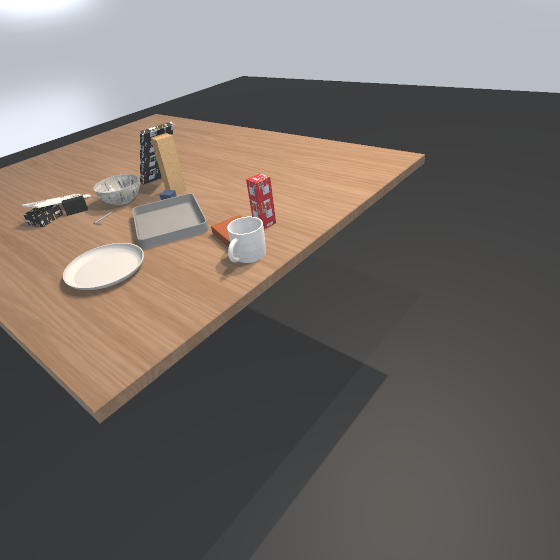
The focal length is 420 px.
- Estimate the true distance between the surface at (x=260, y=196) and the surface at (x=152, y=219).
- 33 cm
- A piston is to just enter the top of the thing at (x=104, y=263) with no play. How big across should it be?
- 17 cm
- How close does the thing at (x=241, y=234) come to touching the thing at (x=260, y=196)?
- 7 cm
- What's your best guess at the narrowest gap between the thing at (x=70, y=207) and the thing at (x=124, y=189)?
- 4 cm
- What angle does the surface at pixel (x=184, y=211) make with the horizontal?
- 0°
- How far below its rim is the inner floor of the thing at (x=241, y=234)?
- 7 cm
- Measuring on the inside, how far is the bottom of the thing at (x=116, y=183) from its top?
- 5 cm
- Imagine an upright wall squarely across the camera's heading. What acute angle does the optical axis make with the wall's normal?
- 36°
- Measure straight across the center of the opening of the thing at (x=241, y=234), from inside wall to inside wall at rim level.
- 7 cm
